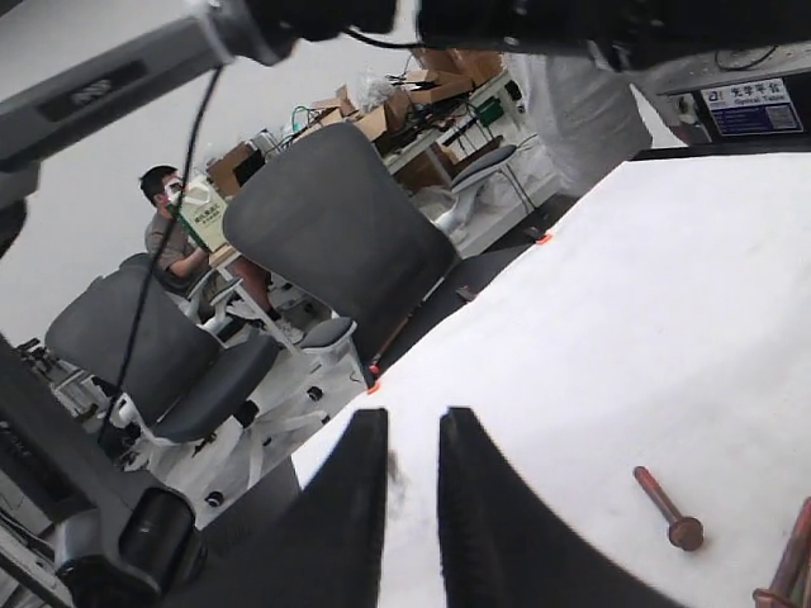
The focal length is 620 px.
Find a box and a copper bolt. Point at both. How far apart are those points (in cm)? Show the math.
Box: at (449, 85), depth ≈ 222.2 cm
Copper bolt: at (686, 532), depth ≈ 35.4 cm
Gap across the image ≈ 82.4 cm
Depth gap = 222.2 - 35.4 = 186.8 cm
Total distance = √(gap across the image² + depth gap²) = √(82.4² + 186.8²) = 204.2 cm
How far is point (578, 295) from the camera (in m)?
0.650
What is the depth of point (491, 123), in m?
2.836
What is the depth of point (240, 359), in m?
2.438
